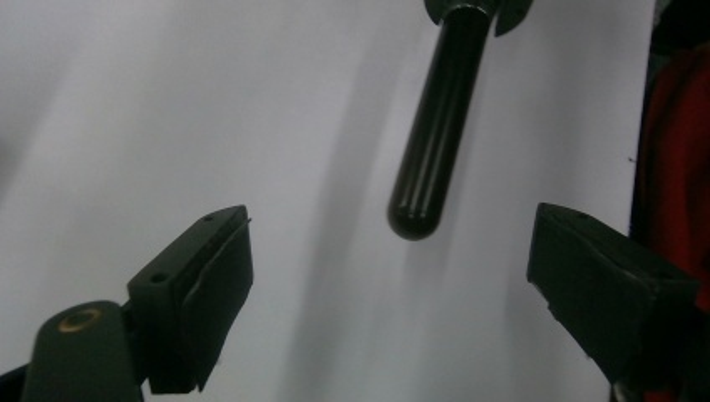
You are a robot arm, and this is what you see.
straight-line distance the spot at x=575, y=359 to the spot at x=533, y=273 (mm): 77
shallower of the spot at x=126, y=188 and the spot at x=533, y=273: spot at x=533, y=273
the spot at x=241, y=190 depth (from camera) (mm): 162
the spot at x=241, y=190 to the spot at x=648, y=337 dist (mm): 145
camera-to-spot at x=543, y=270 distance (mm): 90
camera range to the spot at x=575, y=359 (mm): 143
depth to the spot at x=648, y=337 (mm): 63
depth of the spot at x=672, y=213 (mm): 197
